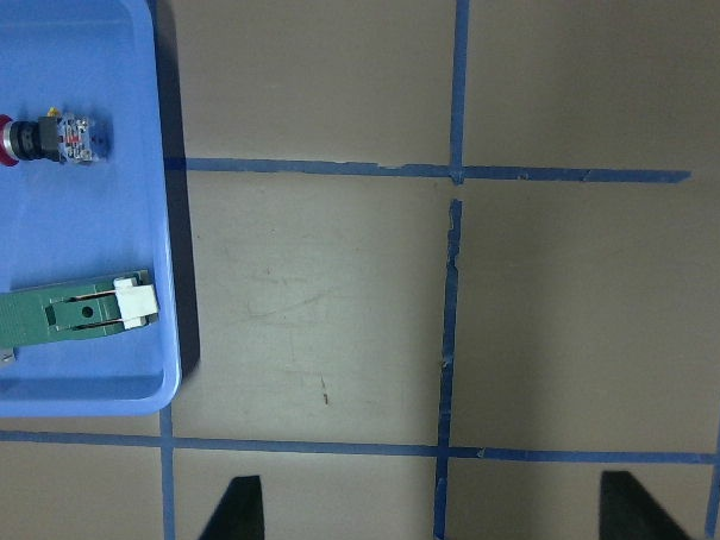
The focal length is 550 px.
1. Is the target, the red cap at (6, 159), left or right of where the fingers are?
Left.
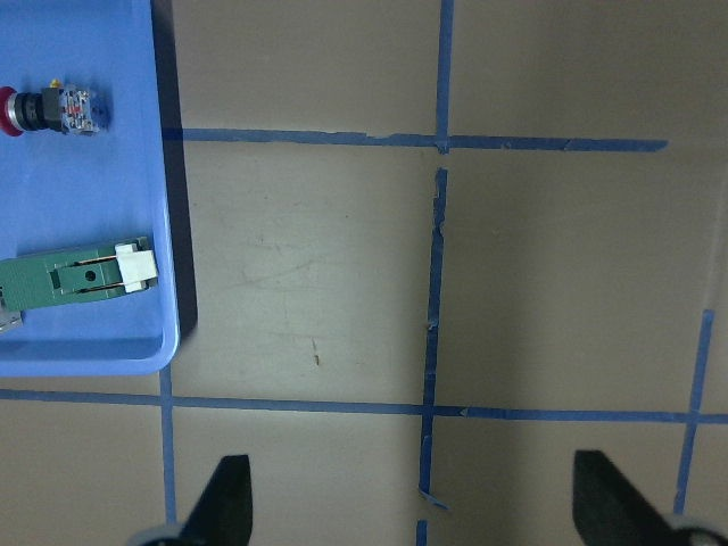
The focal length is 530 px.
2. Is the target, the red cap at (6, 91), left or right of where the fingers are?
Left.
